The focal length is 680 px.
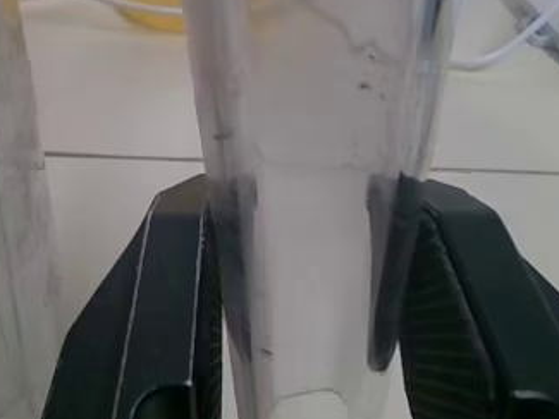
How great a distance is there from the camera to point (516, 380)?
0.208ft

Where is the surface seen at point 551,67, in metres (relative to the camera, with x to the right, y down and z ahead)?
(0.134, -0.071, 0.352)

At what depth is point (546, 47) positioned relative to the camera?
36.4 cm

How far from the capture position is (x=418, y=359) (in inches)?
3.17

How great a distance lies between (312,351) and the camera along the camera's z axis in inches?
3.48

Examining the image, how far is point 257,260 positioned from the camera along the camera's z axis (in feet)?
0.261

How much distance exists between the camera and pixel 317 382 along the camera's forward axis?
3.64 inches

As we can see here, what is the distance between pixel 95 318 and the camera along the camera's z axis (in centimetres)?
6.5

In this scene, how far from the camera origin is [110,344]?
0.063m

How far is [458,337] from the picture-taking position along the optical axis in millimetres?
69

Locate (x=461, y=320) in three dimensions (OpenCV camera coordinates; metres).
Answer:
(0.017, 0.010, 0.068)

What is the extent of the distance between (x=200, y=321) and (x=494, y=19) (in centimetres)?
35.8

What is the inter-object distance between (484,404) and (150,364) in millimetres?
30

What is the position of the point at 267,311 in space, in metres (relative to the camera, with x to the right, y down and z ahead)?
(-0.002, 0.012, 0.084)

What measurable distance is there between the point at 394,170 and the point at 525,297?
0.018m
